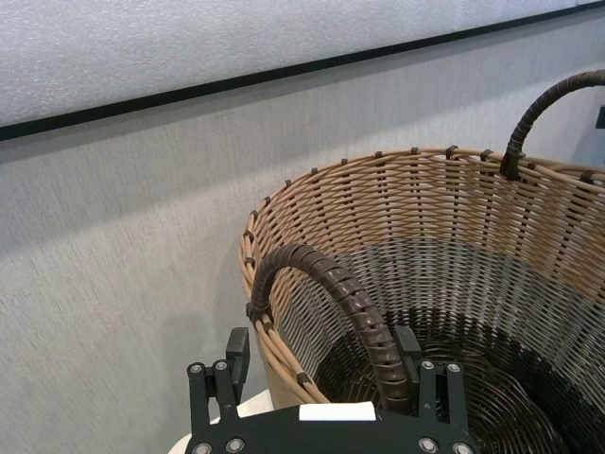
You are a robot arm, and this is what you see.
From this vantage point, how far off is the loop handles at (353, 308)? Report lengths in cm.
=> 14.1
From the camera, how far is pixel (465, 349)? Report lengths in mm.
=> 492
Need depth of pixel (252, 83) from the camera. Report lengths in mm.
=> 405
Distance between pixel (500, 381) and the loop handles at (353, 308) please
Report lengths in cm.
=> 42.2
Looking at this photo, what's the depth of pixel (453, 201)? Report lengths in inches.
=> 16.9
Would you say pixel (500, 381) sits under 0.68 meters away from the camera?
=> yes
